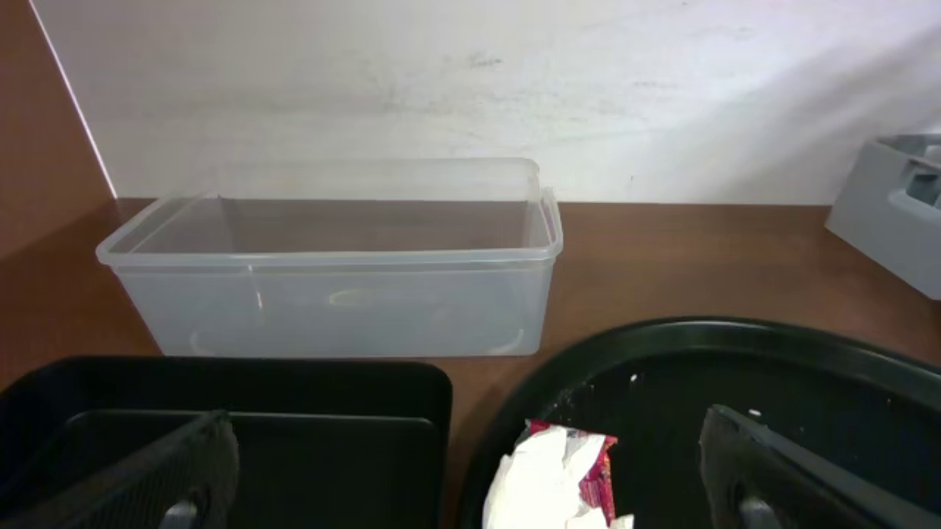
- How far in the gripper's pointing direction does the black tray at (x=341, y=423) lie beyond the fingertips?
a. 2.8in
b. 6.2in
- b
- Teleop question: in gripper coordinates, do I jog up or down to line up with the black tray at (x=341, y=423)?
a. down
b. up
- a
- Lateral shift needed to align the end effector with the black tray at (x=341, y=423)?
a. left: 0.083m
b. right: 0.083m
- a
